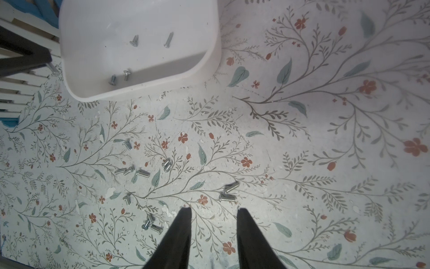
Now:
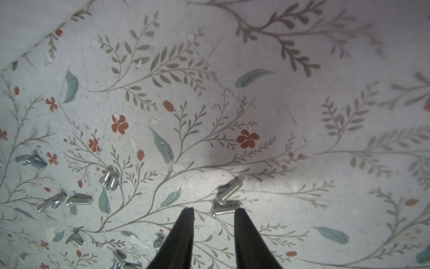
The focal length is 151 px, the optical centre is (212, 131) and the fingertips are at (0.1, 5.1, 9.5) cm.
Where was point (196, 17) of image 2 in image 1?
[234, 103]
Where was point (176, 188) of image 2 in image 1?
[202, 180]
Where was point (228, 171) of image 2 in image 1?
[233, 177]
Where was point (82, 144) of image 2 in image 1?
[158, 142]
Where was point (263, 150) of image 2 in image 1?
[252, 170]
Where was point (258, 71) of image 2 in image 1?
[257, 132]
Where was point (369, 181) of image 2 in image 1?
[303, 200]
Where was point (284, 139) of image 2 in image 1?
[264, 166]
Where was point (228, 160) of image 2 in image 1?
[234, 170]
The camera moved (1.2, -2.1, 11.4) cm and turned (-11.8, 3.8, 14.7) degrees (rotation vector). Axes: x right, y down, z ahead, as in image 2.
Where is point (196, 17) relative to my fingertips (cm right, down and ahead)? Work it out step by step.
In image 1: (234, 103)
Lens distortion: small, but non-square pixels can throw off triangulation
Depth ≈ 9.6 cm
Right of the camera ≈ -1.0 cm
Down from the camera ≈ -6.8 cm
From the fingertips = (right, down, depth) − fingertips = (-1.0, -6.8, 9.6) − (0.1, 5.1, 9.5) = (-1.1, -11.9, 0.1) cm
Between the fingers? no
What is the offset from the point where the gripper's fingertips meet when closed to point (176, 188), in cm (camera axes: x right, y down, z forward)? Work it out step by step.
In image 1: (202, 180)
Lens distortion: small
Corrected for the turn = (202, 180) rotated by (11.8, -3.8, -14.7) degrees = (201, 150)
Shift in y = 150 − 188 = -38 px
Pixels from centre = 150 − 131 = 19 px
Depth = (focal length × move down − pixels from centre × move ahead) ÷ shift = (151 × (-2.1) − 19 × 11.4) ÷ (-38) = (-317.1 − 216.6) ÷ (-38) = -533.7 ÷ (-38) = 14.0 cm
Right of the camera ≈ -3.4 cm
Down from the camera ≈ 5.0 cm
From the fingertips = (right, down, depth) − fingertips = (-3.4, 5.0, 14.0) − (0.1, 5.1, 9.5) = (-3.5, -0.1, 4.5) cm
Between the fingers? no
